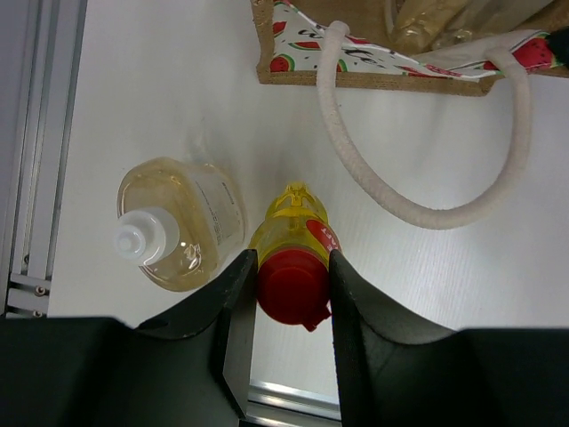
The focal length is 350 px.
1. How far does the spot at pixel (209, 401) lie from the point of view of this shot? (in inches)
2.7in.
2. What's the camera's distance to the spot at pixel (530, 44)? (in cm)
21.2cm.
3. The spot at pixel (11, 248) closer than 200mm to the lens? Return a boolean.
False
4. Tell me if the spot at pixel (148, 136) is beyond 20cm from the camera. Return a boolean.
True
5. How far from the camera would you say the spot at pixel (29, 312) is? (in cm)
39.7cm.
